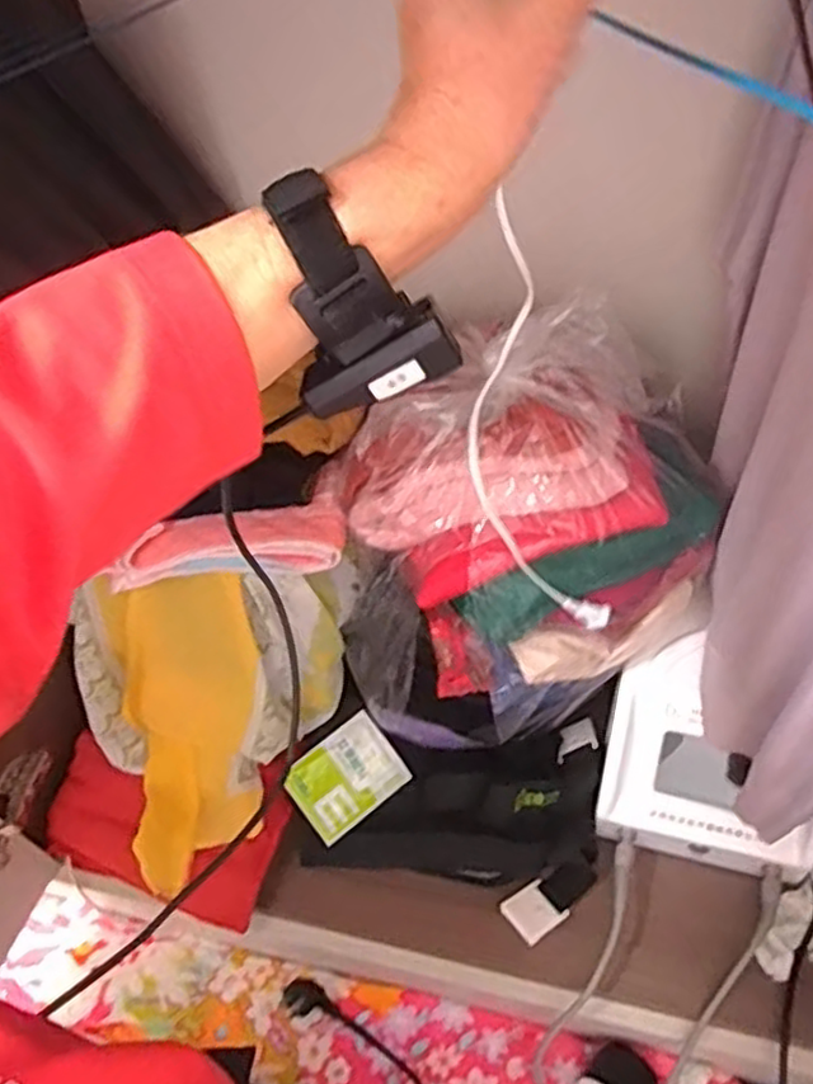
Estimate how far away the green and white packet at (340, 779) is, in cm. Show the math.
Endpoints: (300, 813), (389, 741)
True size ≈ 11.8 cm
Size in pixels = sqrt((389 - 300)^2 + (813 - 741)^2) = 114 px
Focal length ≈ 830 px
Distance = focal length * true size / size in pixels = 830 * 11.8 / 114 = 85.9 cm
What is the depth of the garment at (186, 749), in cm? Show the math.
Endpoints: (129, 590), (172, 896)
True size ≈ 31.1 cm
Size in pixels = sqrt((172 - 129)^2 + (896 - 590)^2) = 309 px
Distance = focal length * true size / size in pixels = 830 * 31.1 / 309 = 83.5 cm
